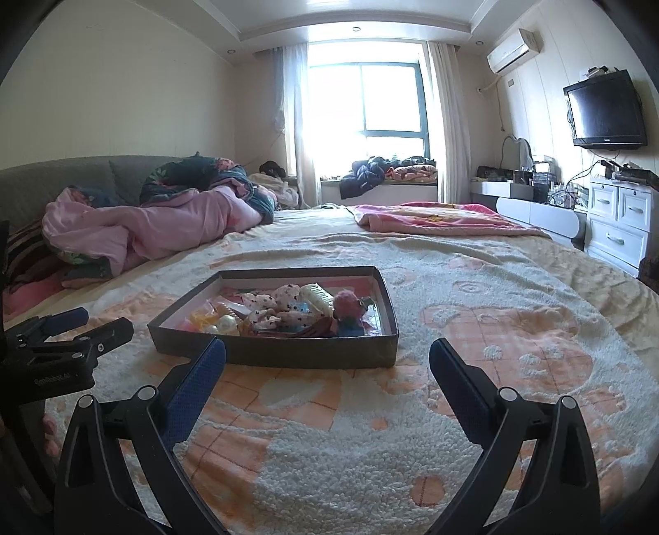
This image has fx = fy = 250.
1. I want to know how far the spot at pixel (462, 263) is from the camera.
Around 51.4 centimetres.
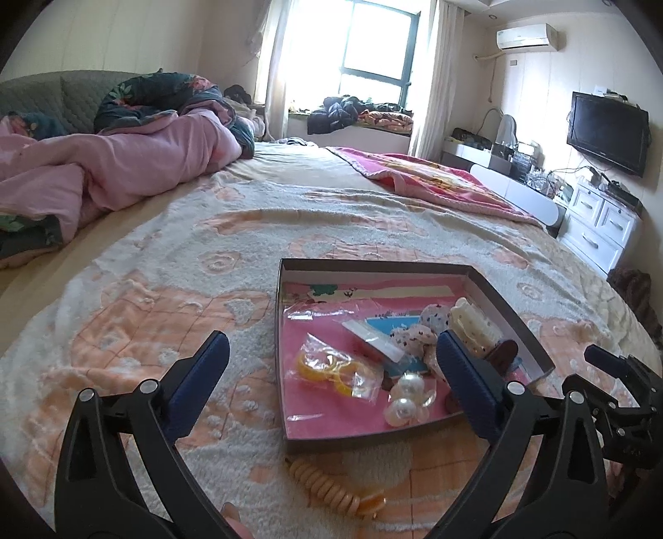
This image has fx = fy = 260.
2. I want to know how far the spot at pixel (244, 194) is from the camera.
Around 62.0 centimetres.
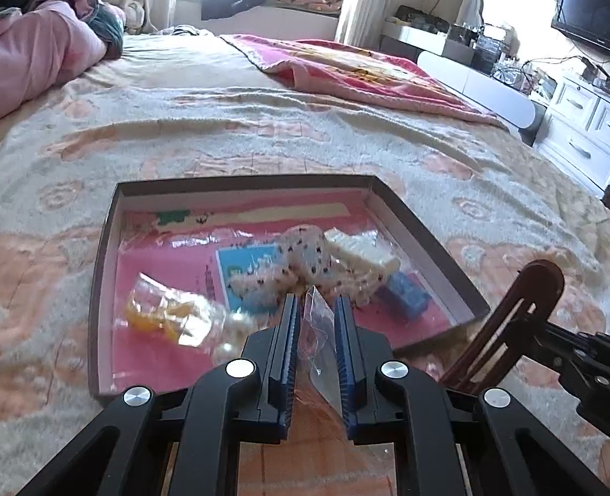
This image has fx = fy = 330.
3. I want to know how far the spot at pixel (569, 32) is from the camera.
Around 116.3 centimetres.
